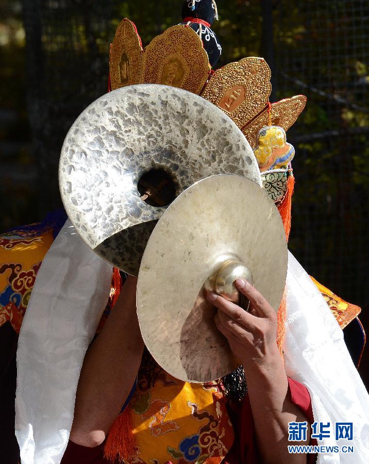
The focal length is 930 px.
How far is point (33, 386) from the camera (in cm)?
150.2
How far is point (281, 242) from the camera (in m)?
1.43
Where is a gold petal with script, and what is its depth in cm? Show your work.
Position in the image: (125, 56)
Endpoints: (123, 86), (127, 19)
Size in pixels = √((127 - 123)² + (86 - 19)²) = 67 px
Real size ≈ 10.9 cm
Distance = focal length × real size / size in pixels = 930 × 10.9 / 67 = 151.3 cm
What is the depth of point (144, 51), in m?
1.48
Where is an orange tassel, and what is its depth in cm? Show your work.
Position in the image: (286, 222)
Endpoints: (281, 355), (290, 175)
Size in pixels = √((290 - 281)² + (355 - 175)²) = 180 px
Real size ≈ 31.8 cm
Distance = focal length × real size / size in pixels = 930 × 31.8 / 180 = 164.3 cm
